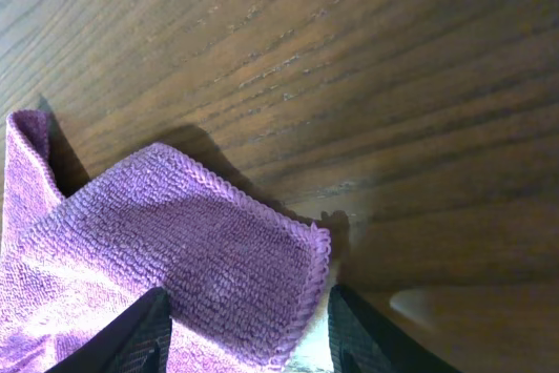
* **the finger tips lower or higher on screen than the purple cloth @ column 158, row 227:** Lower.
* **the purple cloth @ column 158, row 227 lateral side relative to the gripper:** Left.
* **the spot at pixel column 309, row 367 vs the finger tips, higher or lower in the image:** Lower.
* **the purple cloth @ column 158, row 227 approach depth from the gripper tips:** 18 mm.
